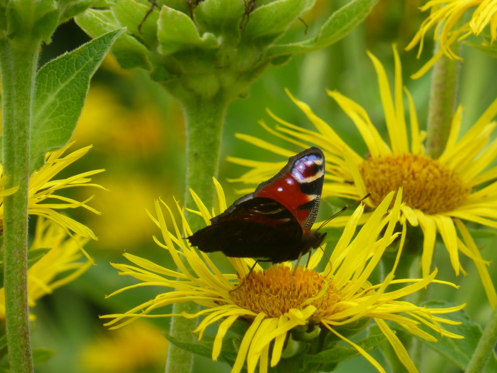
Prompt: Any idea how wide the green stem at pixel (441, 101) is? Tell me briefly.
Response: I'd estimate 0.3 inches.

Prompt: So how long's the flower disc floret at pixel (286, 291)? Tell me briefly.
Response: Probably 1.1 inches.

